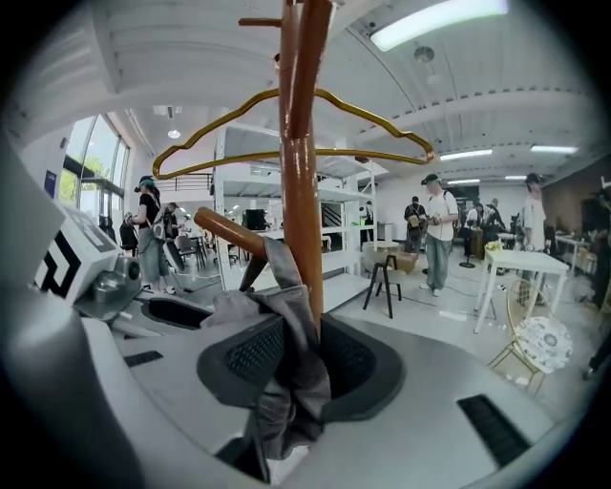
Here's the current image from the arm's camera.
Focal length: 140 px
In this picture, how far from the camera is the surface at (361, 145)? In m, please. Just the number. 2.62
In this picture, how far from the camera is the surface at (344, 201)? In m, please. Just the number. 2.19
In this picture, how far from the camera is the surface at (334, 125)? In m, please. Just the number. 2.11
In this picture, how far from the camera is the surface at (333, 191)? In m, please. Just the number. 1.47
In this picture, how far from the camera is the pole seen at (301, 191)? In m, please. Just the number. 0.12
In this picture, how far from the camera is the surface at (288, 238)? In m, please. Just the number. 0.13
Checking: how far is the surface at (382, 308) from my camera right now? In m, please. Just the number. 1.58
